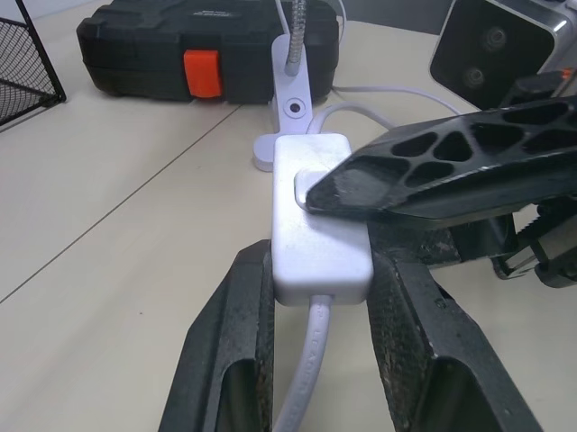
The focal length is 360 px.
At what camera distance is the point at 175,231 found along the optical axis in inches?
9.34

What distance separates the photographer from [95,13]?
13.09 inches

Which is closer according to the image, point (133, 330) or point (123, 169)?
point (133, 330)

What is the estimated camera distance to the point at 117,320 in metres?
0.193

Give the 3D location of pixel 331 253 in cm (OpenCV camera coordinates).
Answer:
(1.0, 0.8, 8.4)

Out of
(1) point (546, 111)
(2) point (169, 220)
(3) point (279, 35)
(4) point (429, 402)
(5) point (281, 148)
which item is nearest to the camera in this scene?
(4) point (429, 402)

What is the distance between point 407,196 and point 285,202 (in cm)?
3.1

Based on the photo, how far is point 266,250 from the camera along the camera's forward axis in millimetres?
87

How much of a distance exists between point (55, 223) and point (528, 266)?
0.893 feet

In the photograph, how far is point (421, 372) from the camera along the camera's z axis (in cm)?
6.1

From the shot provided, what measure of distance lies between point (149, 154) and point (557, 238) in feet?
0.921

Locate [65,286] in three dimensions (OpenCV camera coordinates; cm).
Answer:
(-13.1, 4.0, 20.8)

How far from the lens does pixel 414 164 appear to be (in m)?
0.085

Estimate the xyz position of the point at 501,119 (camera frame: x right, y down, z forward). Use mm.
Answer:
(51, -24, 83)

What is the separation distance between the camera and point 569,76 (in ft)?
0.330

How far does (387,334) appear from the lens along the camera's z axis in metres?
0.074

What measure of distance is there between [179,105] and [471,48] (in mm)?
283

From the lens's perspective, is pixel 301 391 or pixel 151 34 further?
pixel 151 34

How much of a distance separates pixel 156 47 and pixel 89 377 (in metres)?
0.267

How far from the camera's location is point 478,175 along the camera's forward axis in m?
0.076

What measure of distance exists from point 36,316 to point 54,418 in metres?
0.061

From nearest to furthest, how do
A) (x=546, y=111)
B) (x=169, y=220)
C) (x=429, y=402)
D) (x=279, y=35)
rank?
(x=429, y=402) → (x=546, y=111) → (x=169, y=220) → (x=279, y=35)

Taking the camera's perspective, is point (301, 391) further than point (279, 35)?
No
